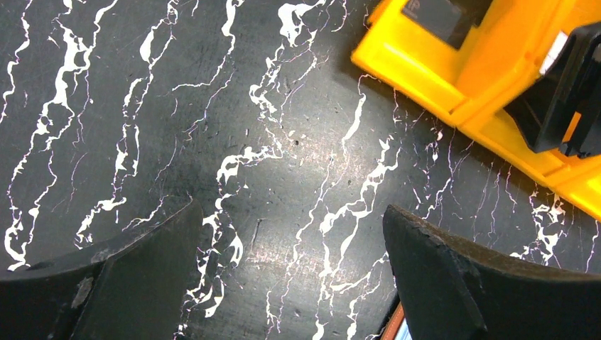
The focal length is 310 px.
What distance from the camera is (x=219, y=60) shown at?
0.900 feet

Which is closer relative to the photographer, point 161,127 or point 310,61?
point 161,127

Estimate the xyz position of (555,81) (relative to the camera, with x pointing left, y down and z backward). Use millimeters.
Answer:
(-197, -69, -238)

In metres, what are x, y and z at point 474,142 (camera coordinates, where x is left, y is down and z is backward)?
(-0.185, -0.029, -0.326)

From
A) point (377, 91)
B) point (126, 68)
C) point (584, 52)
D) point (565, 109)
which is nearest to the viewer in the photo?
point (584, 52)

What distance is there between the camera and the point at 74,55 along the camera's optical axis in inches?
9.90

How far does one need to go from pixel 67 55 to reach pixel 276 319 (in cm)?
29.6

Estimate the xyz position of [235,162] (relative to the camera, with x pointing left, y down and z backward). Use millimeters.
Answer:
(59, -7, -278)

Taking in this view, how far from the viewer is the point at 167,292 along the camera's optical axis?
0.357ft

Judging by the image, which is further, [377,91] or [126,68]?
[377,91]

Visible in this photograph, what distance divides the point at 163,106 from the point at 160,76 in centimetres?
2.6

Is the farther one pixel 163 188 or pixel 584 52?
pixel 163 188

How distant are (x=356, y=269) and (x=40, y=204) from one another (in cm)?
28.6

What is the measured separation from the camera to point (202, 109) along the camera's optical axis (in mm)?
272

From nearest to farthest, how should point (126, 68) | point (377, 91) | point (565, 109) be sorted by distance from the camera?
1. point (565, 109)
2. point (126, 68)
3. point (377, 91)

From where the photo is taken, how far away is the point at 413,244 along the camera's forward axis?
0.112 metres

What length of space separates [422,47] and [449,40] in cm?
3.2

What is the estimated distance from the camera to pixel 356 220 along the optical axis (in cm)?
30.2

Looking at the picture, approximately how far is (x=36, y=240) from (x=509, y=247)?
45.9 centimetres

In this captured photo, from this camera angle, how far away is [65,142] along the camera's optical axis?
251 mm

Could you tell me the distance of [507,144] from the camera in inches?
11.71

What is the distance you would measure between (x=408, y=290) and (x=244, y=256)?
0.628 ft

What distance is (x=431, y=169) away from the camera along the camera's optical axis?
1.039 feet
